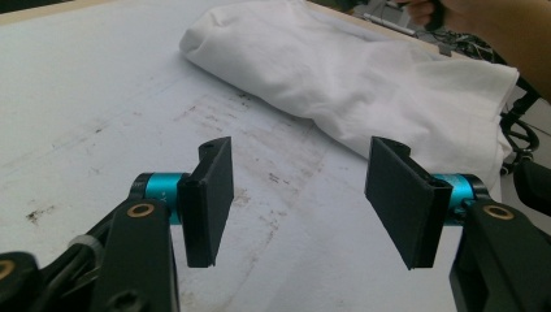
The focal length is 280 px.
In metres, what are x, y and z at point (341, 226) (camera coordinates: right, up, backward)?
(0.043, -0.046, -0.184)

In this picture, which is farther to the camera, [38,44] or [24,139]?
[38,44]

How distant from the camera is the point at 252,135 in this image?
0.764 ft

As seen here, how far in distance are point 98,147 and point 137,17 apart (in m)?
0.235

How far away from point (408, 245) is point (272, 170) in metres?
0.134

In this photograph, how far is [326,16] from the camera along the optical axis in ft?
1.569

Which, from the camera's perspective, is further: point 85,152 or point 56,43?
point 56,43

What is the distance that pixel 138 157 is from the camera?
198 millimetres

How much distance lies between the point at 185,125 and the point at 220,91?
0.058 m

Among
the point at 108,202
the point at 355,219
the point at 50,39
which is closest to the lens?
the point at 108,202

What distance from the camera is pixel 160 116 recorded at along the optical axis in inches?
9.15

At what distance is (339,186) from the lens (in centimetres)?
20.9

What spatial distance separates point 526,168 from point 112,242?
48.7 cm

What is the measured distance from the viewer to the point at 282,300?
147 mm

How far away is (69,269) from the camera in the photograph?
0.061 m

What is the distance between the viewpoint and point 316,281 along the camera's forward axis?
0.513 feet

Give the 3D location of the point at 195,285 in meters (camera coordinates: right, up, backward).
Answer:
(-0.041, -0.067, -0.145)
